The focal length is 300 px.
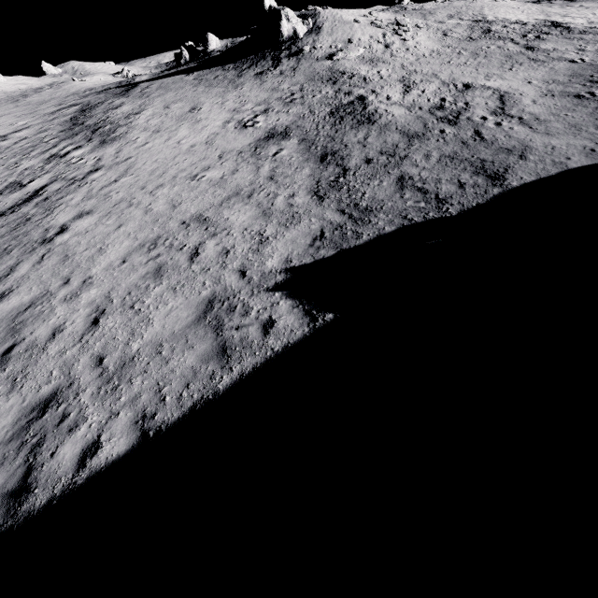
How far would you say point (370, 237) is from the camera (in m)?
8.90

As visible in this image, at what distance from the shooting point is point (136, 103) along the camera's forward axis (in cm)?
2367

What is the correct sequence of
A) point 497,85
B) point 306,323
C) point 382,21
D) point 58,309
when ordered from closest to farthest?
1. point 306,323
2. point 58,309
3. point 497,85
4. point 382,21

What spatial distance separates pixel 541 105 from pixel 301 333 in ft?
54.0

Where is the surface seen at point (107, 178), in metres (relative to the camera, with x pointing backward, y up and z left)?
(-14.55, 5.84, 9.30)

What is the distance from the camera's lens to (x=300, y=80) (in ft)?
72.6

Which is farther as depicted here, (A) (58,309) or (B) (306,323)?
(A) (58,309)

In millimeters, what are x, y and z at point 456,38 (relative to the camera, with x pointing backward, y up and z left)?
(-24625, 21431, -12967)

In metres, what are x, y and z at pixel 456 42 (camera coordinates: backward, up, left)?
(-23.91, 20.51, -12.59)

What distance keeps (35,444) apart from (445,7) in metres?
51.6

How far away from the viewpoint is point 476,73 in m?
18.5

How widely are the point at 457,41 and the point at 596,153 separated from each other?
70.9 feet

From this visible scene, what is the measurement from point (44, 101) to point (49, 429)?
4327cm

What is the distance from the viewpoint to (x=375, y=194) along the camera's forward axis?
1066 cm

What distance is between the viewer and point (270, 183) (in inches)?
485

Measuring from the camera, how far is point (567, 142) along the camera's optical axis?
35.2 feet

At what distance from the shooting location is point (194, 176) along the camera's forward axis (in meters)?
13.6

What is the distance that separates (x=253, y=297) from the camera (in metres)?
7.92

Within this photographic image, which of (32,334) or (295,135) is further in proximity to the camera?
(295,135)

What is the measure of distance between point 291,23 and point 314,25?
257 centimetres

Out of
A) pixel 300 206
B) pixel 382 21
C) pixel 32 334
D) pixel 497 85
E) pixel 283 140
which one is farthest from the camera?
pixel 382 21

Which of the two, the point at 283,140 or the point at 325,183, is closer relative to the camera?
the point at 325,183

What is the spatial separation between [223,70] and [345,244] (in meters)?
27.9
